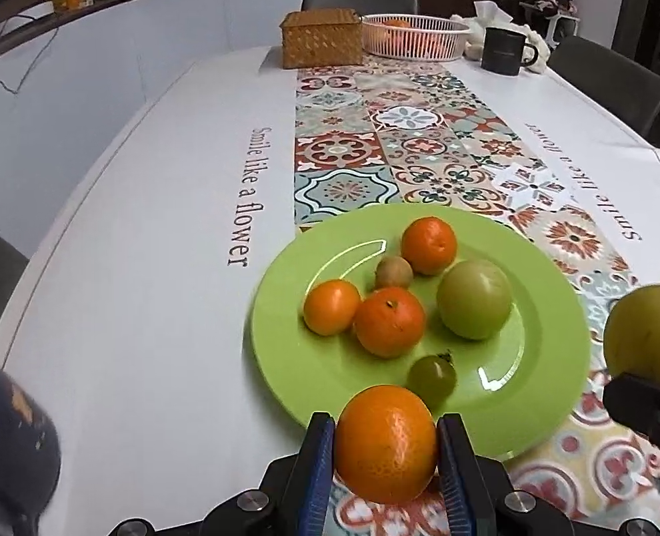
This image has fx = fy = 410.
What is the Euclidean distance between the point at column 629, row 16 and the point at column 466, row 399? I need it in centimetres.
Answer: approximately 195.5 centimetres
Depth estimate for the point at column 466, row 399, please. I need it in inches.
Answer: approximately 8.4 inches
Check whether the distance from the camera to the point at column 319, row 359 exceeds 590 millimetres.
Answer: no
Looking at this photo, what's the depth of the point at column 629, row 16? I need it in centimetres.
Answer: approximately 118.2 centimetres
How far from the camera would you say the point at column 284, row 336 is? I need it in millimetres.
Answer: approximately 242 millimetres
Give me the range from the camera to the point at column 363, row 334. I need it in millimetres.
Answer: approximately 228 millimetres
